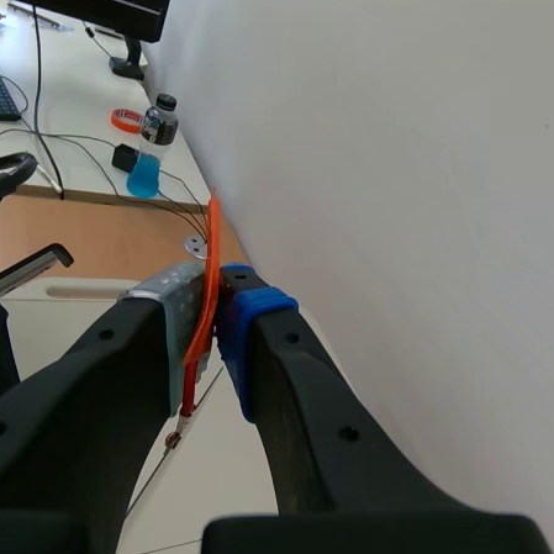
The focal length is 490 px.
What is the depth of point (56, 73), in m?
1.293
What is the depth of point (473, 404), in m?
0.588
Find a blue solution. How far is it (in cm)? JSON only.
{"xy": [144, 175], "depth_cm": 101.9}
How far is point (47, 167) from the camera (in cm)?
97.5
